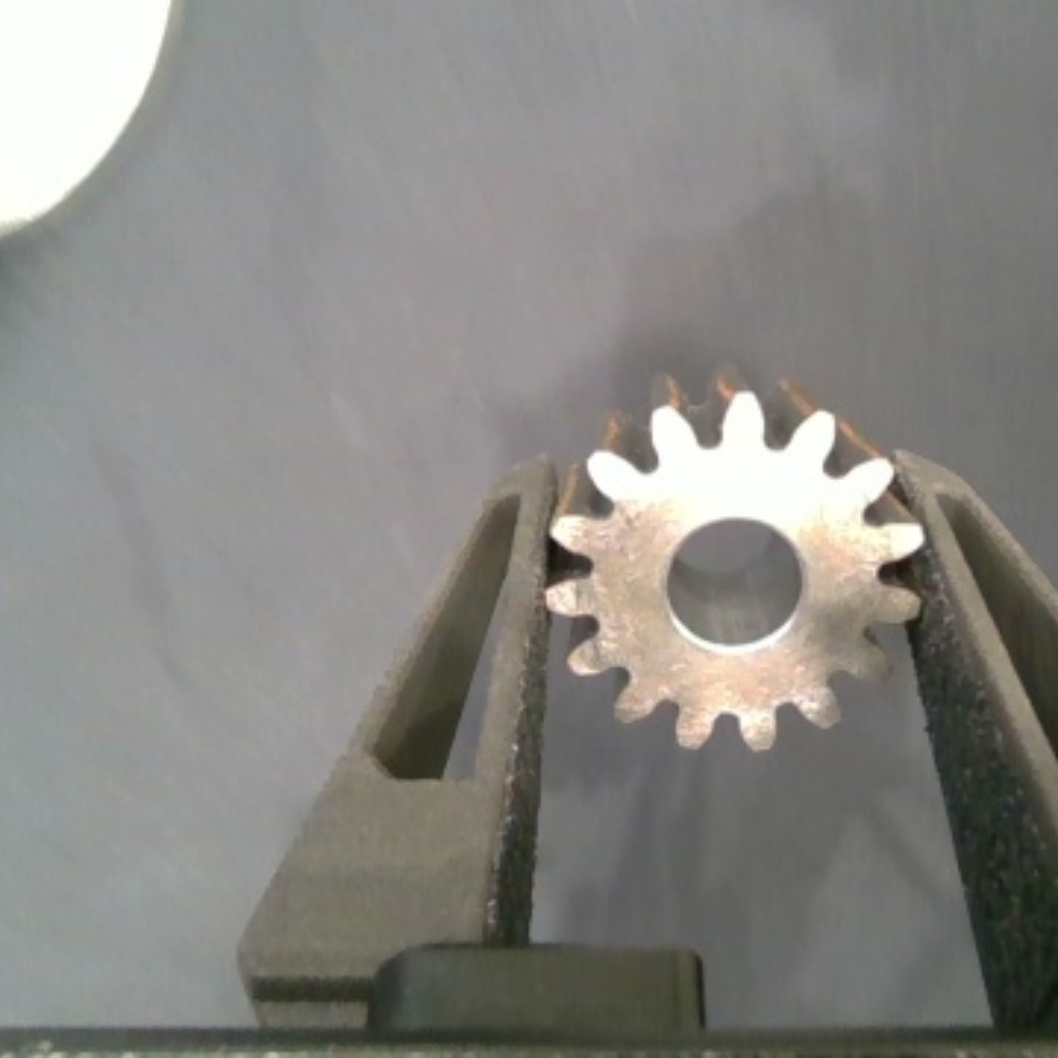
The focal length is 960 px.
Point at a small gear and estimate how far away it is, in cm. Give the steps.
Pixel: (745, 665)
Endpoints: (618, 714), (838, 431)
Size in pixels = √((838 - 618)² + (714 - 431)²) = 358 px
Real size ≈ 3.9 cm
Depth = focal length × real size / size in pixels = 960 × 3.9 / 358 = 10.5 cm
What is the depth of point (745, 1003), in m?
0.237
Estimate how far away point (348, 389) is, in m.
0.218
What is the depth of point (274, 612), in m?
0.226
